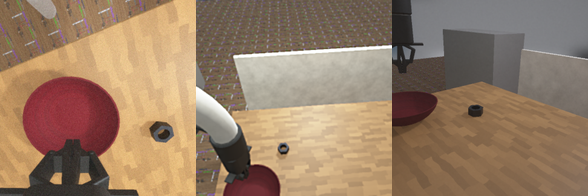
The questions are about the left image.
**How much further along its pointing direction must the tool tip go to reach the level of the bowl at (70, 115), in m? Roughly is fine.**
0.12 meters

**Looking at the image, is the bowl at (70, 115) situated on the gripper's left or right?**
left

